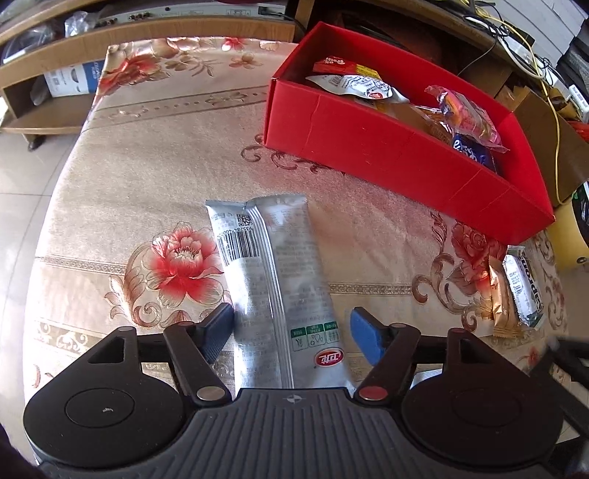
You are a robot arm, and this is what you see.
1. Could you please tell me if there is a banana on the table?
No, there is no banana on the table.
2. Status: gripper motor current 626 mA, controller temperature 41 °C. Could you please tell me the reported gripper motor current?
626 mA
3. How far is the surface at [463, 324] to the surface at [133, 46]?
0.504 m
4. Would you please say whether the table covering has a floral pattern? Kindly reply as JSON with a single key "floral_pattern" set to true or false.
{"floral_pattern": true}
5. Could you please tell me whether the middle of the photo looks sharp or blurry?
Fairly sharp
